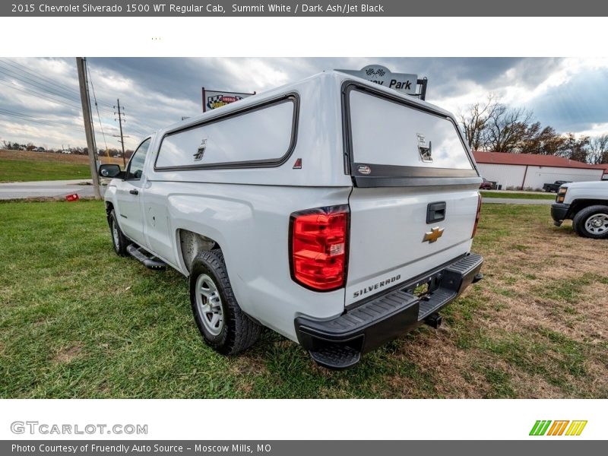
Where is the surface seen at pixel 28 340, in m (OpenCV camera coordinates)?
(-2.49, 1.01, 2.58)

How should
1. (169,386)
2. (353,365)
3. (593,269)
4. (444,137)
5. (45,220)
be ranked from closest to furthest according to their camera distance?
(353,365)
(169,386)
(444,137)
(593,269)
(45,220)

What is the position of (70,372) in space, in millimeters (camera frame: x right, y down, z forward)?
(-1805, 1113, 2201)

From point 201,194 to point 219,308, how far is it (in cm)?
96

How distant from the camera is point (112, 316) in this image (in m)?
2.99

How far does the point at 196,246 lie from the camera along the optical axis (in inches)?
110

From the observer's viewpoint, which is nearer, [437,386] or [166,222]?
[437,386]

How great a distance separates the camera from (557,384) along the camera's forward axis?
217 centimetres

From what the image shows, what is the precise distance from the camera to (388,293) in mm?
1933

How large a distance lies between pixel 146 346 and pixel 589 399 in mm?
3450

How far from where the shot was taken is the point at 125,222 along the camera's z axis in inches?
164

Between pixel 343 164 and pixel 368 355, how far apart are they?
68.2 inches

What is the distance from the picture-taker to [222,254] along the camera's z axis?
2.26m

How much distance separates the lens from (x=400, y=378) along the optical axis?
7.22 ft

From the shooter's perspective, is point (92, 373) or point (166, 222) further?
point (166, 222)

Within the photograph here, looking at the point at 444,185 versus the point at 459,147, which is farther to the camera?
the point at 459,147

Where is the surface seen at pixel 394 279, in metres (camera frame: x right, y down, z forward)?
(0.62, 0.36, 1.98)

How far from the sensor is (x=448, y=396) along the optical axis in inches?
80.8

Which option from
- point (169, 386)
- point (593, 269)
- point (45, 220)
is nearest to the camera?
point (169, 386)

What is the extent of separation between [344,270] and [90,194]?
1910cm

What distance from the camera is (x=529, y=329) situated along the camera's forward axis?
2877 millimetres

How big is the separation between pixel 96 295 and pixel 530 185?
4951cm

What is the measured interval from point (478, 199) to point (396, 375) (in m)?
1.83
